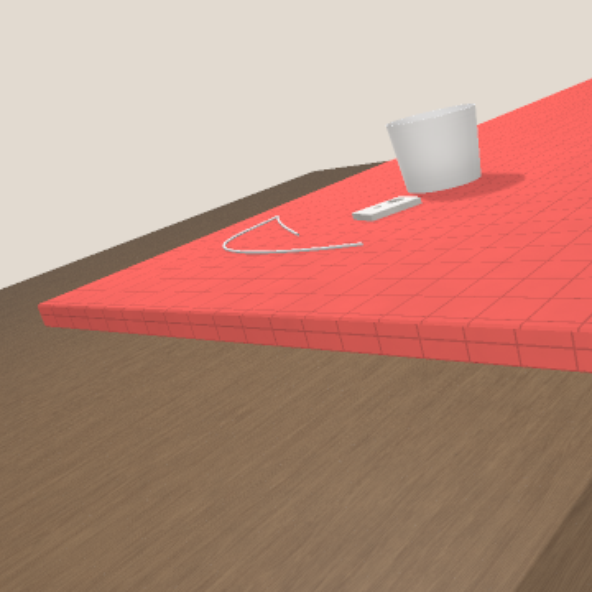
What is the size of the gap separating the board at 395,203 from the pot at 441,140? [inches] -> 1.7 inches
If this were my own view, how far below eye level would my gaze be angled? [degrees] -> 15 deg
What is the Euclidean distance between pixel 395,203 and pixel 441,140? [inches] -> 4.3 inches
